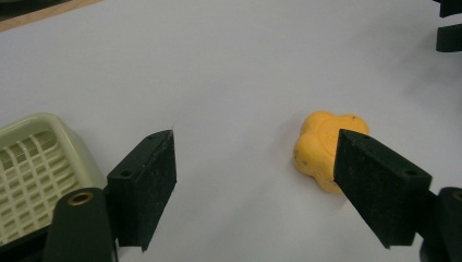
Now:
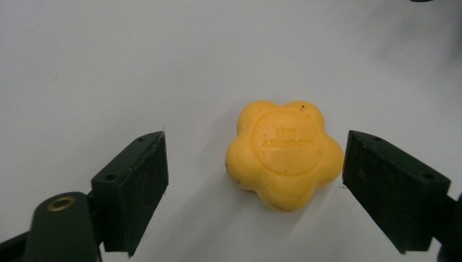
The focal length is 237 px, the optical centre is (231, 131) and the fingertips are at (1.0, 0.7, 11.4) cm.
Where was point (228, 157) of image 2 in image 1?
[299, 145]
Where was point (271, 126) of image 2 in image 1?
[332, 127]
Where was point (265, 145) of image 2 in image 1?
[327, 139]
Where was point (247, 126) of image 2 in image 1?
[314, 125]
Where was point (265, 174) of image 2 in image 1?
[328, 157]
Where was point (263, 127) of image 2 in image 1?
[325, 127]
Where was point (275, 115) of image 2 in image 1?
[334, 120]
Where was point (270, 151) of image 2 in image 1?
[331, 143]
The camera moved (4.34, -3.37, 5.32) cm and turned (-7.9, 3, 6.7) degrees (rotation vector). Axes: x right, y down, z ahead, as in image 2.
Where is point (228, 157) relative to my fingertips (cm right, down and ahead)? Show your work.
In image 1: (299, 145)
Lens distortion: small
Corrected for the turn = (299, 145) rotated by (7.9, -3, -6.7) degrees = (285, 105)
Disparity in x = 285 − 228 = 57 px
Pixels from centre = 285 − 231 = 54 px
Depth = (focal length × move right − pixels from centre × move ahead) / disparity = (237 × 4.34 − 54 × 5.32) / 57 = (1028.58 − 287.28) / 57 = 741.3 / 57 = 13.0 cm
Right of the camera = (x − centre x) × depth / focal length = (228 − 231) × 13.0 / 237 = -0.2 cm
Down from the camera = (y − centre y) × depth / focal length = (157 − 131) × 13.0 / 237 = 1.4 cm
From the fingertips = (right, down, depth) − fingertips = (-0.2, 1.4, 13.0) − (1.0, 0.7, 11.4) = (-1.2, 0.7, 1.6) cm
Between the fingers? maybe
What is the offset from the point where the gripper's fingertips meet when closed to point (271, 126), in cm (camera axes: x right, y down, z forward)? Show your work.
In image 1: (332, 127)
Lens distortion: small
Corrected for the turn = (332, 127) rotated by (7.9, -3, -6.7) degrees = (316, 83)
Disparity in x = 316 − 271 = 45 px
Pixels from centre = 316 − 231 = 85 px
Depth = (focal length × move right − pixels from centre × move ahead) / disparity = (237 × 4.34 − 85 × 5.32) / 45 = (1028.58 − 452.2) / 45 = 576.38 / 45 = 12.8 cm
Right of the camera = (x − centre x) × depth / focal length = (271 − 231) × 12.8 / 237 = 2.2 cm
Down from the camera = (y − centre y) × depth / focal length = (126 − 131) × 12.8 / 237 = -0.3 cm
From the fingertips = (right, down, depth) − fingertips = (2.2, -0.3, 12.8) − (1.0, 0.7, 11.4) = (1.2, -1.0, 1.4) cm
Between the fingers? no
